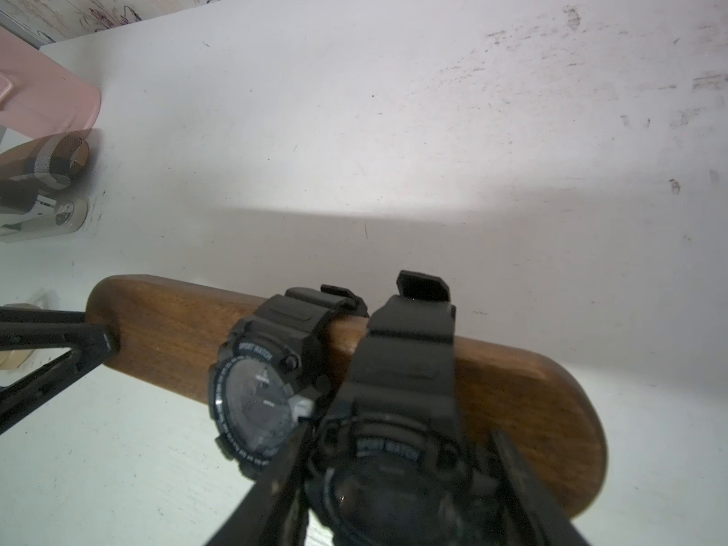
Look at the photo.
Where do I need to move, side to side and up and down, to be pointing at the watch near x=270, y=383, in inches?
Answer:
Left 1.8 inches; up 0.3 inches
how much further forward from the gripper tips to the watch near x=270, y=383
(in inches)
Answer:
0.6 inches
